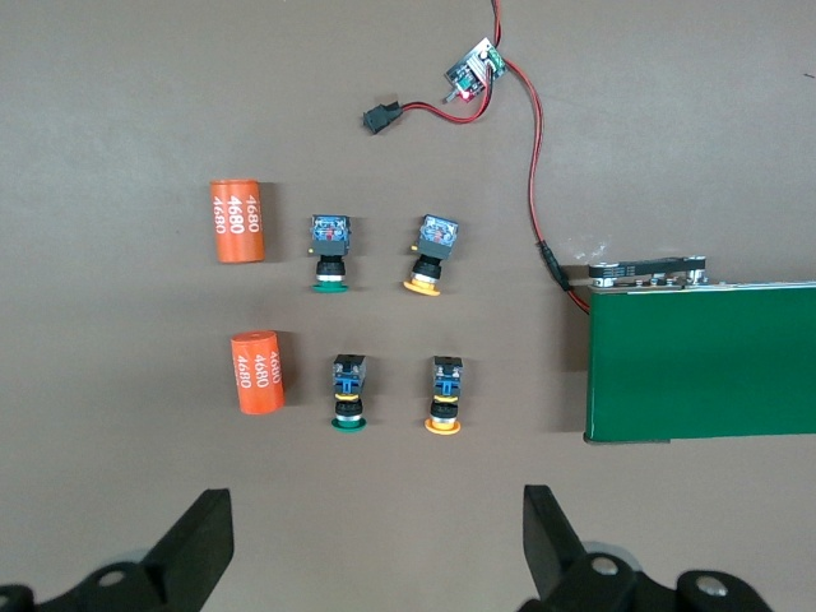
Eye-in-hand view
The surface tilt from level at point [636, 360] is 2°.
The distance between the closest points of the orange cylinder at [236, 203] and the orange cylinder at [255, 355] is 0.073 metres.
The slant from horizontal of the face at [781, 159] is 0°.
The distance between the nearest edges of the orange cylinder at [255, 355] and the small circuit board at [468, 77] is 0.289 metres.
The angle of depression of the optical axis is 79°.
